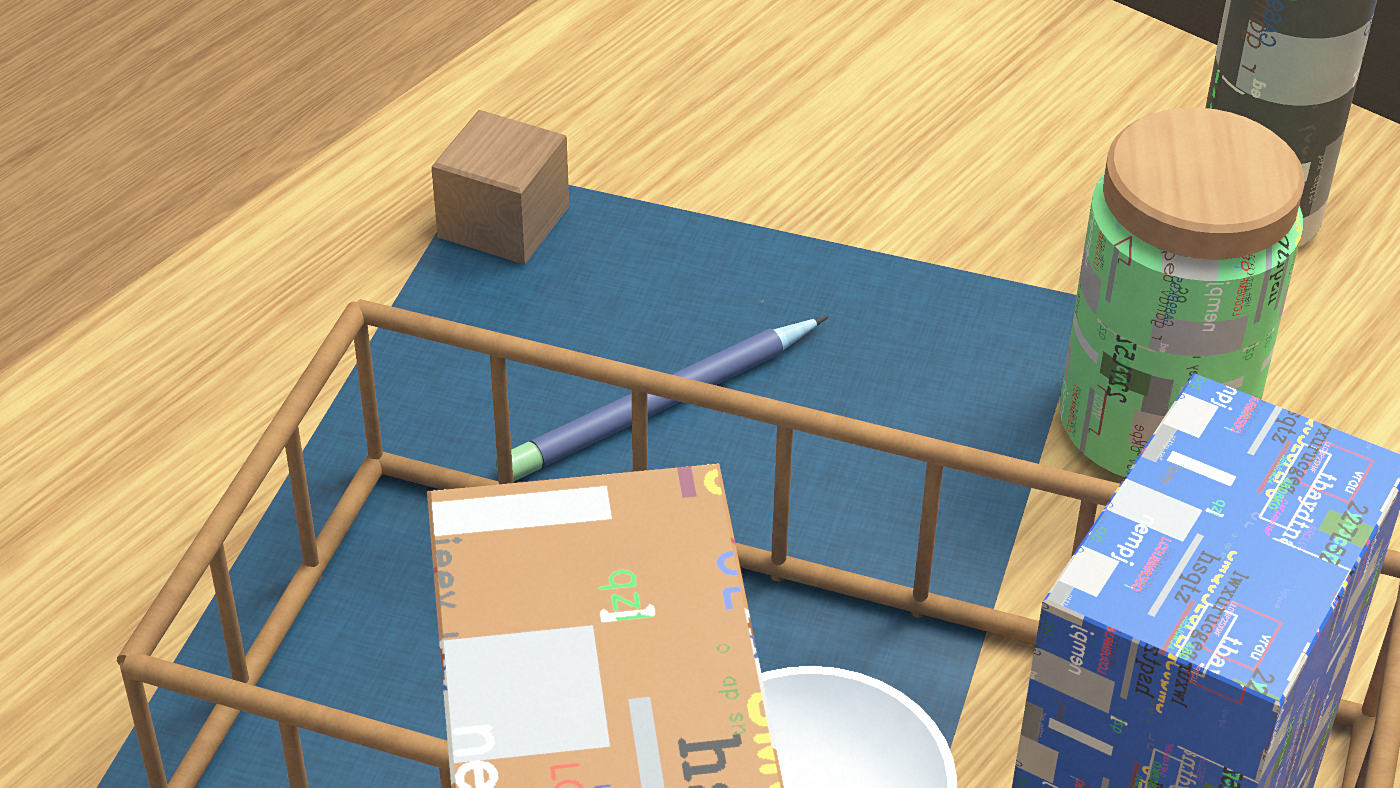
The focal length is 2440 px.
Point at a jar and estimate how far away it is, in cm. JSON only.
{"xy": [1178, 274], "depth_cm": 79.2}
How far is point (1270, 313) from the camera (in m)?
0.814
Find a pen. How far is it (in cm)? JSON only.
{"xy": [621, 408], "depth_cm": 87.6}
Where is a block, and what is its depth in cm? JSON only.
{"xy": [501, 186], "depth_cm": 92.1}
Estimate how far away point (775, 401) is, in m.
0.778
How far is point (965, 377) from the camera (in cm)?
90.4
